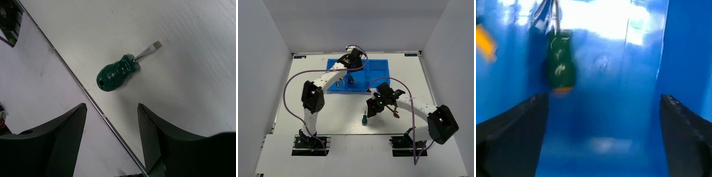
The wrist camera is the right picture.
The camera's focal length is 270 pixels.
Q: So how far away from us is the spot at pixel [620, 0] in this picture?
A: around 11in
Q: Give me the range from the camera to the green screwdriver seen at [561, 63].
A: around 10in
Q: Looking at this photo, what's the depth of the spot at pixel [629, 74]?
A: around 12in
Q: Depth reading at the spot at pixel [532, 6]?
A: around 7in
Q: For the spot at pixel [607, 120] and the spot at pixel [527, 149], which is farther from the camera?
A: the spot at pixel [607, 120]
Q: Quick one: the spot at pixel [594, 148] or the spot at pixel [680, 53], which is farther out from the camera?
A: the spot at pixel [594, 148]
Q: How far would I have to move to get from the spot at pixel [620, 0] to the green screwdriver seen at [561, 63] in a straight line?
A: around 4in
